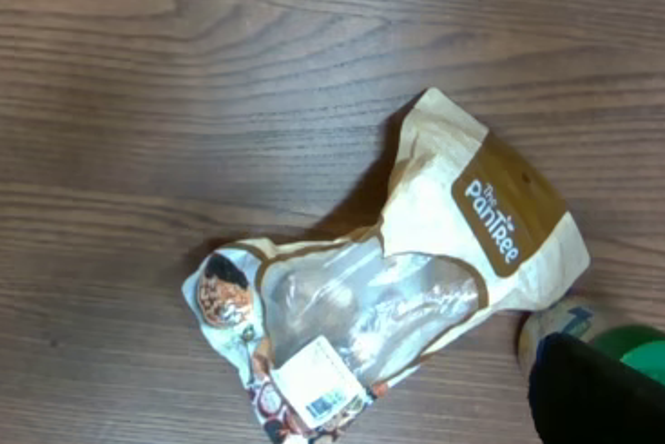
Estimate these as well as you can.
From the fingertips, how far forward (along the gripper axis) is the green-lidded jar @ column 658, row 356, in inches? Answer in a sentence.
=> Along the gripper's pointing direction, the green-lidded jar @ column 658, row 356 lies ahead of the fingertips by 5.8 inches.
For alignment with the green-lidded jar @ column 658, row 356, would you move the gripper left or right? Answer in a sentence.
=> From the hand's current position, the green-lidded jar @ column 658, row 356 is to the right.
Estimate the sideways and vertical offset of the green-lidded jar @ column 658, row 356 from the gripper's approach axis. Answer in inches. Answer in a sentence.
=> Move the gripper 8.2 inches to the right and 5.9 inches down.
